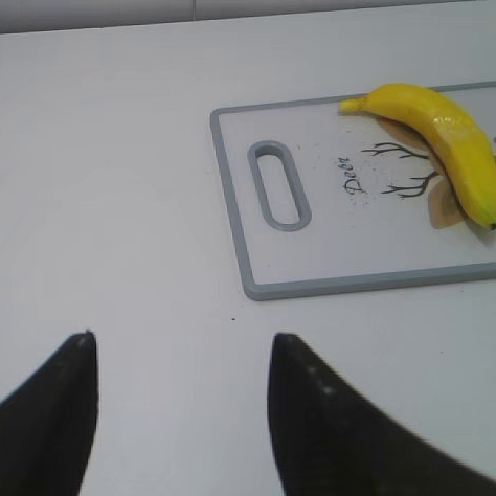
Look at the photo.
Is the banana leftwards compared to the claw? no
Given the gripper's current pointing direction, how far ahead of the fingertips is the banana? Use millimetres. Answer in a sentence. The banana is 336 millimeters ahead.
